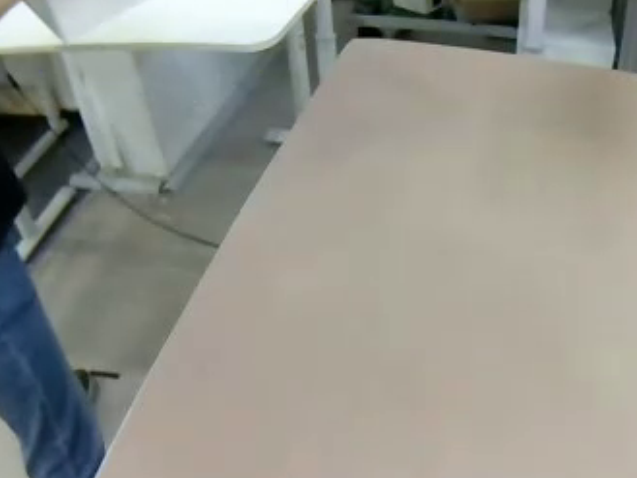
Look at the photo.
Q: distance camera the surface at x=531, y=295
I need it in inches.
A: 24.8
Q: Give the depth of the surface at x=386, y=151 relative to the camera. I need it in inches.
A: 32.1
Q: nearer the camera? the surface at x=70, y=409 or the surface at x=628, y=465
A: surface at x=628, y=465
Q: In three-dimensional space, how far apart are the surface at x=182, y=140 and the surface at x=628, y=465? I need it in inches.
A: 79.7
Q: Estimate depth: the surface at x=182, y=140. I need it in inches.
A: 91.4
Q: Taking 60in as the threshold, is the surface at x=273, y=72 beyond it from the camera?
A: yep
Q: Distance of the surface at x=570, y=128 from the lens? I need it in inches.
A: 32.5
